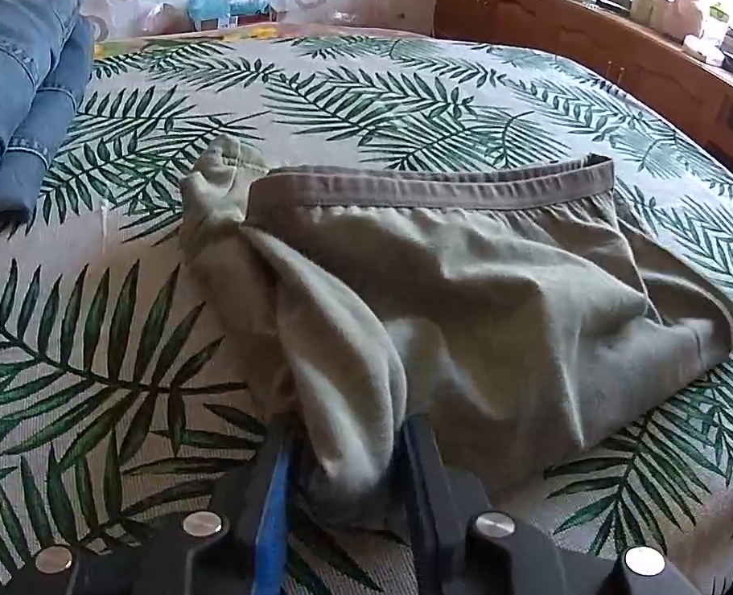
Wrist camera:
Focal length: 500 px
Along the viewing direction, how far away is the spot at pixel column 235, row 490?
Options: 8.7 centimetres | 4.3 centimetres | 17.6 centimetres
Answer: 8.7 centimetres
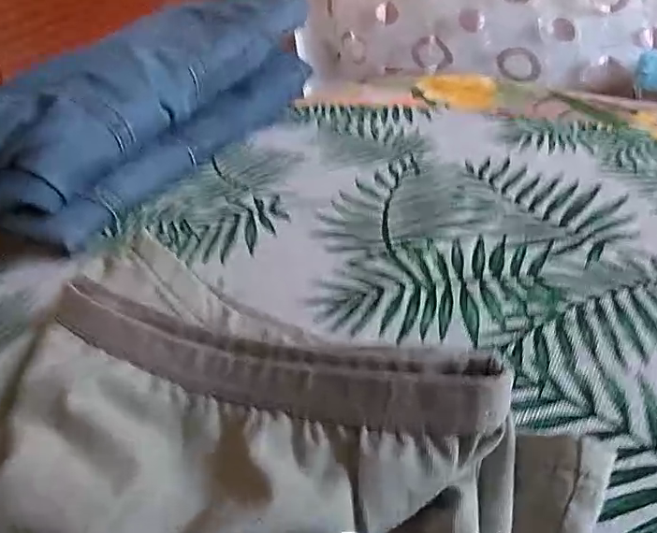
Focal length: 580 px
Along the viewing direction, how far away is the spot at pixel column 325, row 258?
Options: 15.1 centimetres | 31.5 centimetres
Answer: 31.5 centimetres
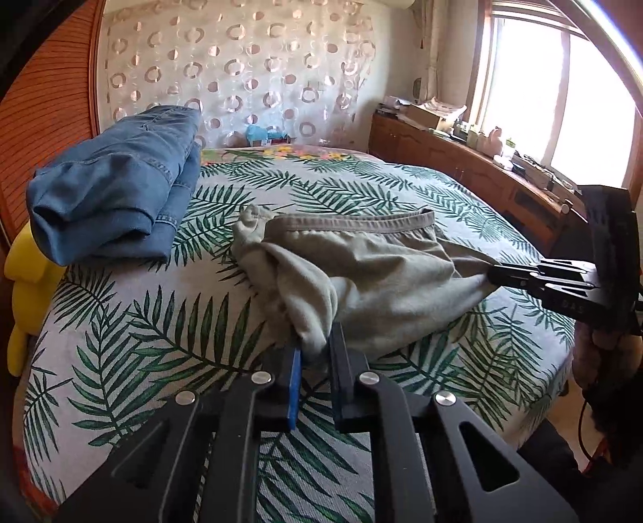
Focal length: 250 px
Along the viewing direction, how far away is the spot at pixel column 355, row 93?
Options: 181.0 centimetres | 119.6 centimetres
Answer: 181.0 centimetres
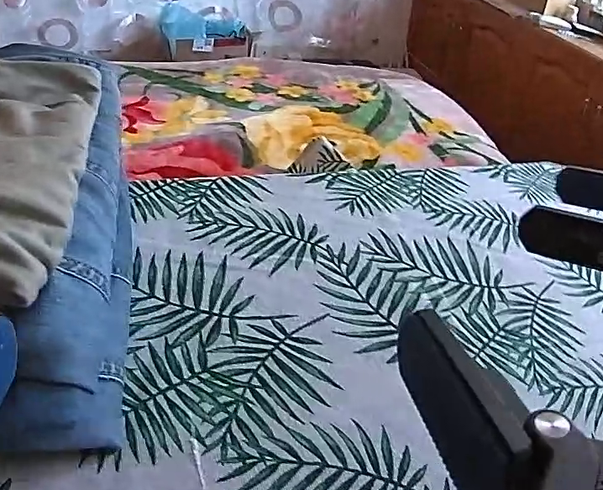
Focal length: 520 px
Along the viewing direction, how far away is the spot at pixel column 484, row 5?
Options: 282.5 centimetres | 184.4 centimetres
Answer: 184.4 centimetres
